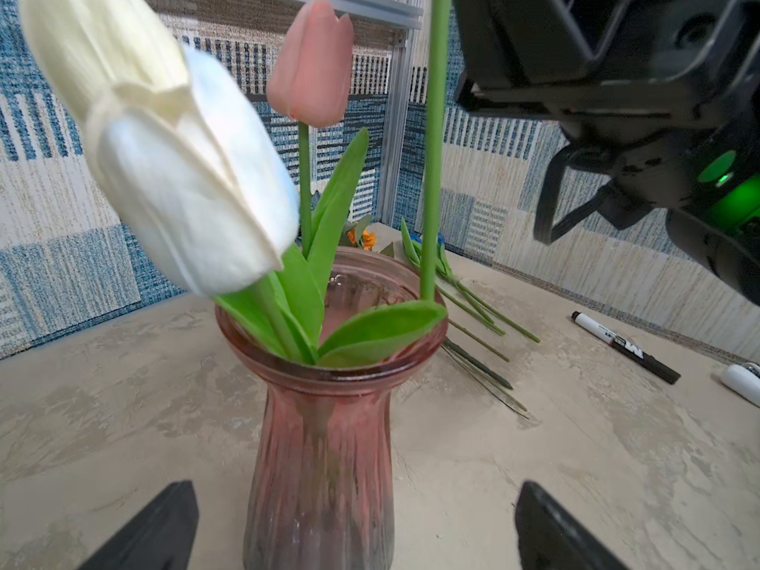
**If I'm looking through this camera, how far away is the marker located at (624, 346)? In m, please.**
Close to 0.503 m.

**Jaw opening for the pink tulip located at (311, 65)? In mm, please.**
30 mm wide.

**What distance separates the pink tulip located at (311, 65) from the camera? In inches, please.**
5.8 in.

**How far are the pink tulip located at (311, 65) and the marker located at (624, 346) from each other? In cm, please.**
It's about 55.3 cm.

